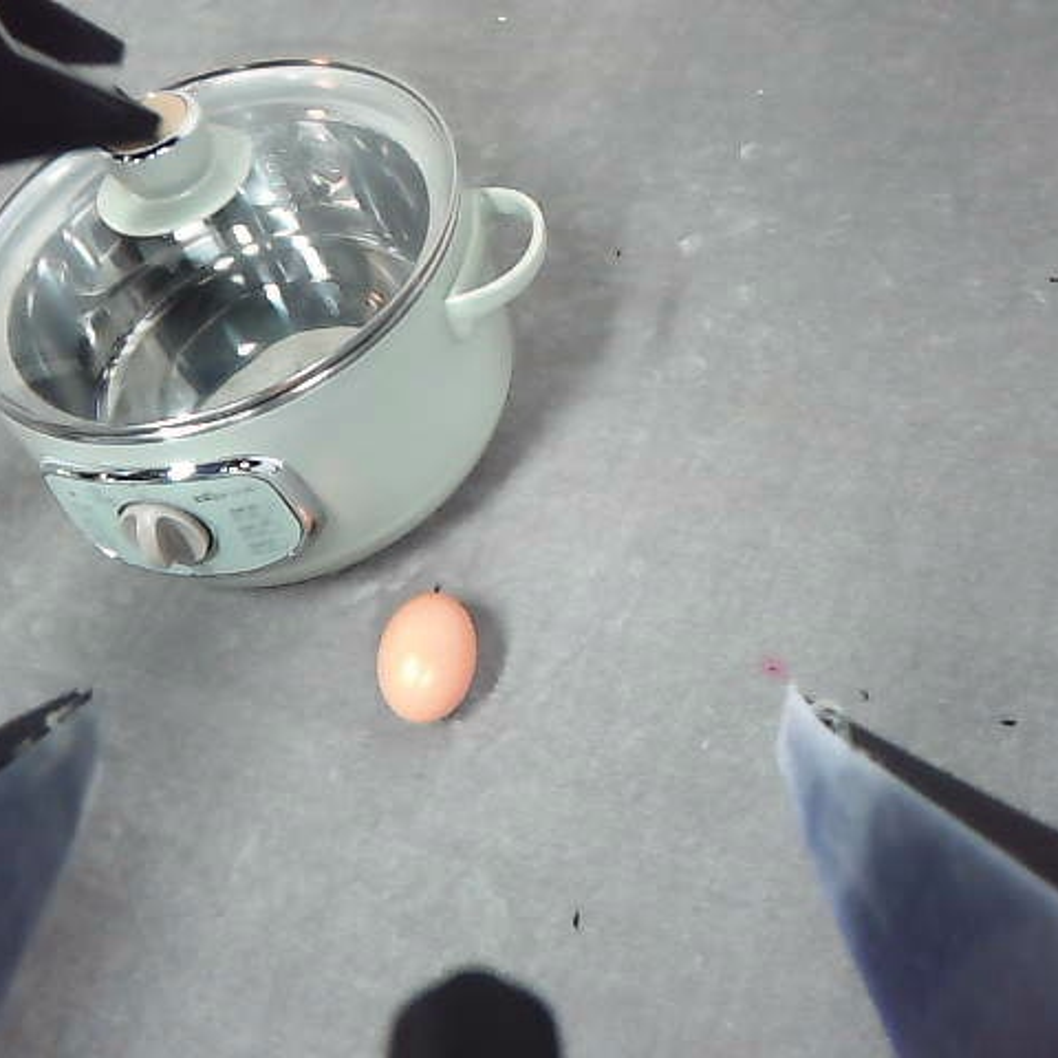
Q1. After mirroring the image left-to-right, which would appear higher, the egg at 428,651 or the lid?
A1. the lid

Q2. If the lid is towed to the right on screen, is it being pulled toward the egg at 428,651?
A2. yes

Q3. Would placing the lid require more free space than placing the egg at 428,651?
A3. yes

Q4. Suppose you set the egg at 428,651 and the lid one over the other. Which one could be fully concealed beneath the other, the lid or the egg at 428,651?
A4. the egg

Q5. Which way, leftward or rightward in the camera's view, must the lid be slid to knock into the egg at 428,651?
A5. rightward

